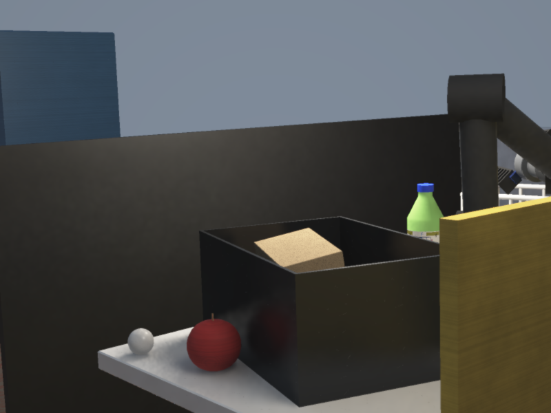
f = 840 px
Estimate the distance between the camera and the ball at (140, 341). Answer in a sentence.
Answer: That's 1.26 m.
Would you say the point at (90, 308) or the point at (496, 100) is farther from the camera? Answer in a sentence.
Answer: The point at (90, 308) is more distant.
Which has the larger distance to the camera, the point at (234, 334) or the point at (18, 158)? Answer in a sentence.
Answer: That's the point at (18, 158).
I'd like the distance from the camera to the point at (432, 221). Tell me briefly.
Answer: Estimated at 1.55 m.
